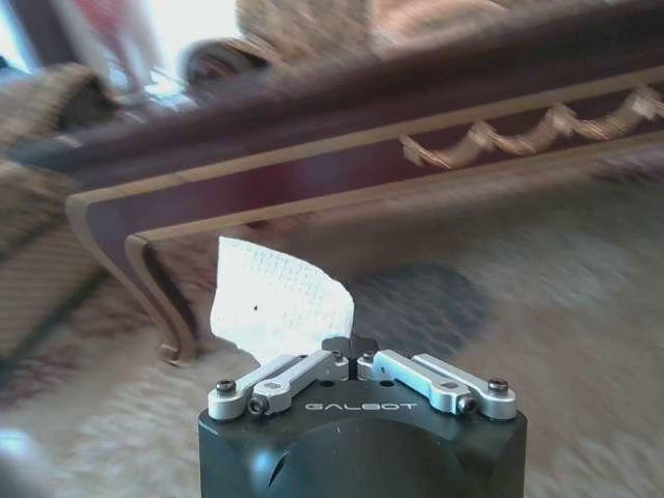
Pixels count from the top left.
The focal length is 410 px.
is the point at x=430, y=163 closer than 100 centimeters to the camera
Yes
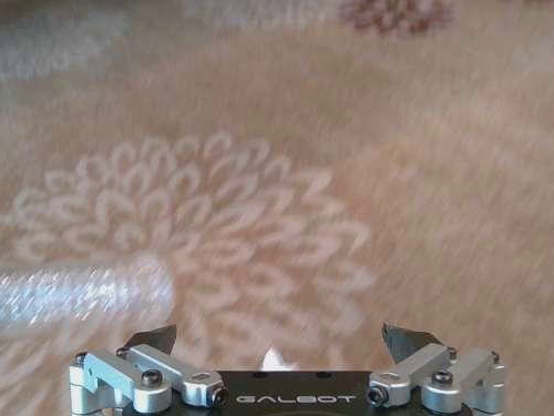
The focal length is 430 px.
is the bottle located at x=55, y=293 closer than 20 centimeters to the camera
No
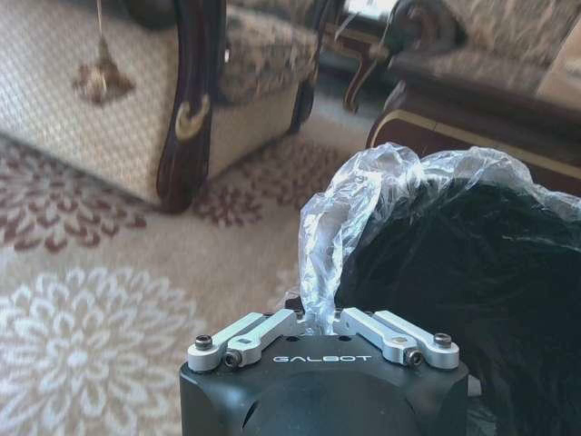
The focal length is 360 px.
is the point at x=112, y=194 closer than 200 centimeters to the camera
Yes
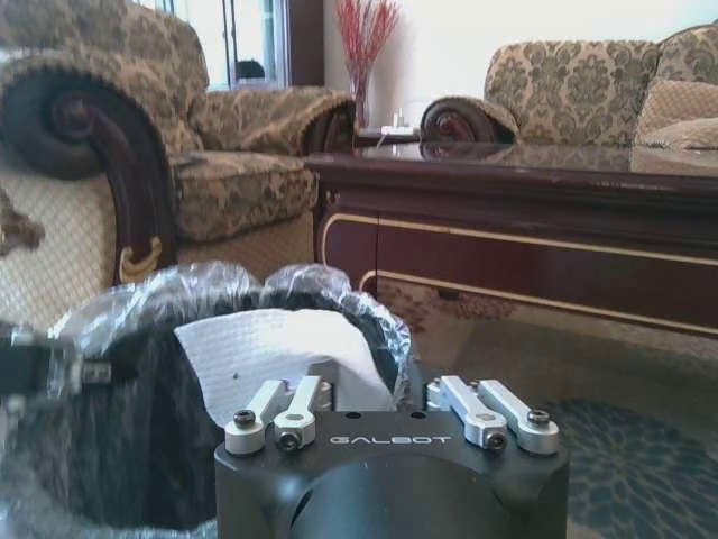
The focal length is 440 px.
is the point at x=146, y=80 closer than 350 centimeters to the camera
Yes
